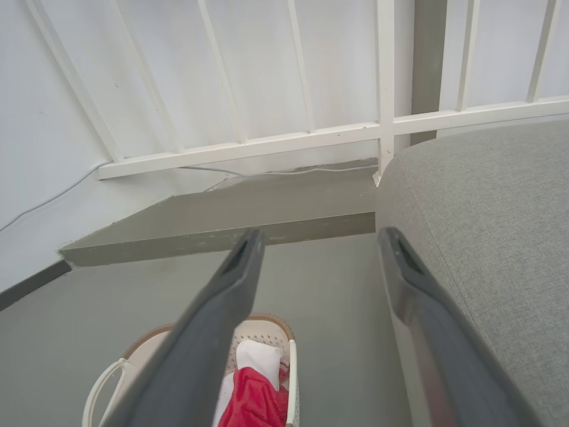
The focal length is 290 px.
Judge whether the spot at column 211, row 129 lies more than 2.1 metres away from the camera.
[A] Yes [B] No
[B] No
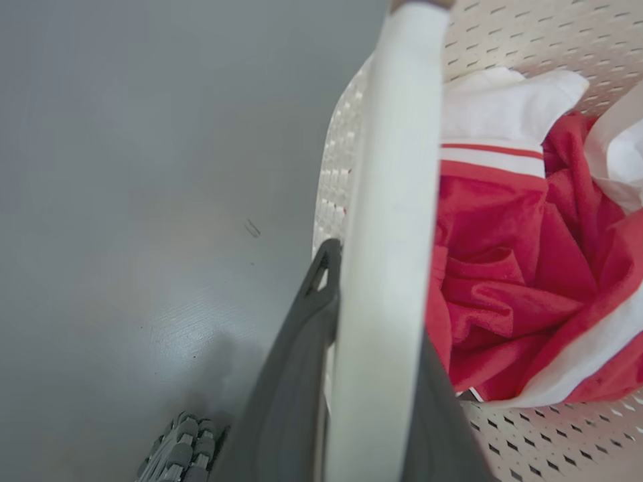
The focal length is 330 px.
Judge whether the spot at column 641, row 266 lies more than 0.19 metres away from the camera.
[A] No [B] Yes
[A] No
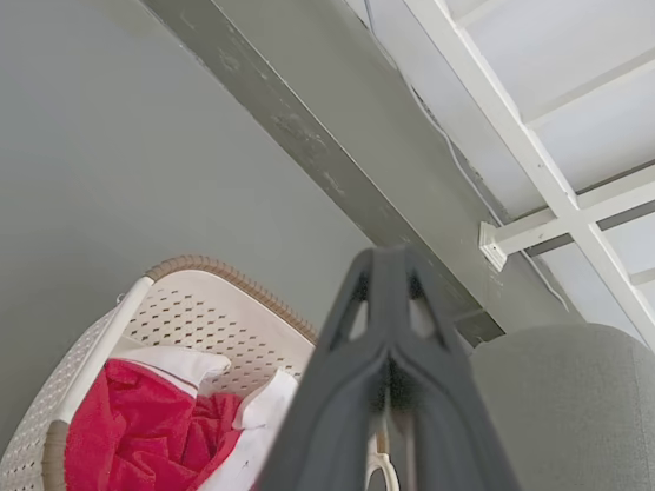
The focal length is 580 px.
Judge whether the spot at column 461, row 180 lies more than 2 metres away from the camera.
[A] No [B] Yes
[A] No
